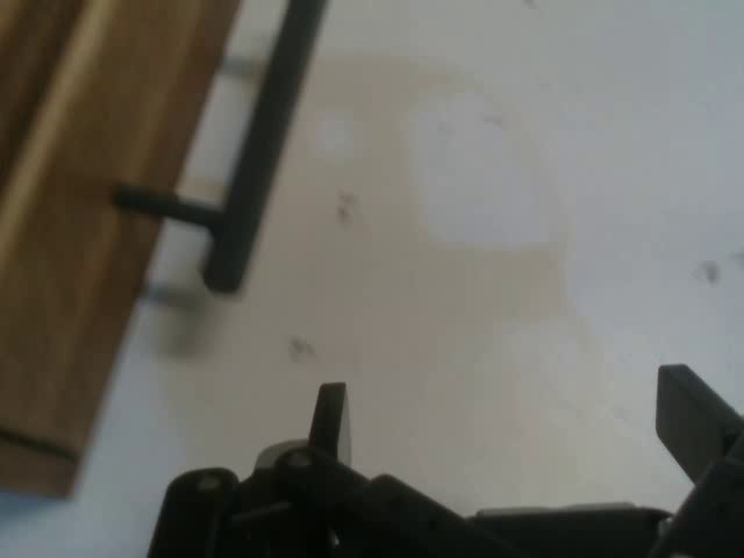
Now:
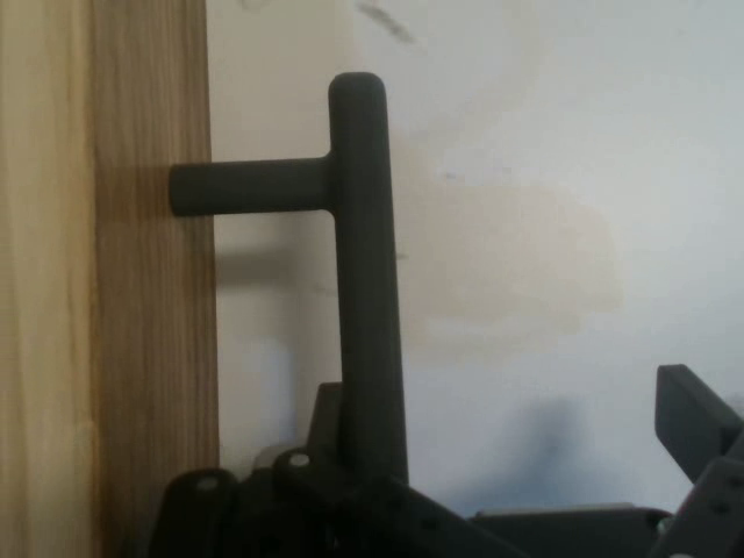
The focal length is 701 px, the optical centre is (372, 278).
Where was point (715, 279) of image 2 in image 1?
[718, 193]
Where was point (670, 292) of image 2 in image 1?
[686, 193]
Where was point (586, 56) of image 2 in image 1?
[656, 48]
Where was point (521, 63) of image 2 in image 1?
[612, 42]
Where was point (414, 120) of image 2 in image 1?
[536, 57]
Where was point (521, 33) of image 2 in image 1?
[616, 26]
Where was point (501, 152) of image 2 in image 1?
[589, 87]
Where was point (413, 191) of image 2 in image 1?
[525, 95]
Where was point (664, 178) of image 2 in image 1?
[694, 126]
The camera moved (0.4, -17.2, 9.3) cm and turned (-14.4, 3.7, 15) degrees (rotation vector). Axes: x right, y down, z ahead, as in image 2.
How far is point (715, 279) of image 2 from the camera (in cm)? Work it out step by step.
In image 1: (718, 193)
Lens distortion: small
With the camera's turn undone = (718, 193) rotated by (14.4, -3.7, -15) degrees = (630, -77)
Parallax in y = -77 − 279 = -356 px
Pixels from centre = -77 − 278 = -355 px
Depth = (focal length × move down − pixels from centre × move ahead) ÷ parallax = (701 × (-17.2) − (-355) × 9.3) ÷ (-356) = (-12057.2 − (-3301.5)) ÷ (-356) = -8755.7 ÷ (-356) = 24.6 cm
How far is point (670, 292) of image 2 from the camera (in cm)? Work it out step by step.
In image 1: (686, 193)
Lens distortion: small
With the camera's turn undone = (686, 193) rotated by (14.4, -3.7, -15) degrees = (598, -68)
Parallax in y = -68 − 292 = -360 px
Pixels from centre = -68 − 278 = -346 px
Depth = (focal length × move down − pixels from centre × move ahead) ÷ parallax = (701 × (-17.2) − (-346) × 9.3) ÷ (-360) = (-12057.2 − (-3217.8)) ÷ (-360) = -8839.4 ÷ (-360) = 24.6 cm
